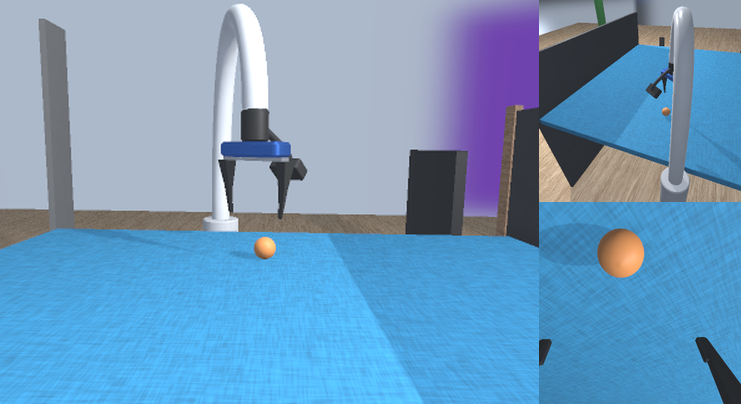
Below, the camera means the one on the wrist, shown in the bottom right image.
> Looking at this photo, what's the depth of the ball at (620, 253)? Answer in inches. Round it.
5 inches
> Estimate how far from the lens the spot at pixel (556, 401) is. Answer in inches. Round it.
16 inches
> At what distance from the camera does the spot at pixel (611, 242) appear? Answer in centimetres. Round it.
12 centimetres
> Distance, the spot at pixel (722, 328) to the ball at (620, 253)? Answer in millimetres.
205 millimetres
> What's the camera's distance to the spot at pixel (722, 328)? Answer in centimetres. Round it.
25 centimetres
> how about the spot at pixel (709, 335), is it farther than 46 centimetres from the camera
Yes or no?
no
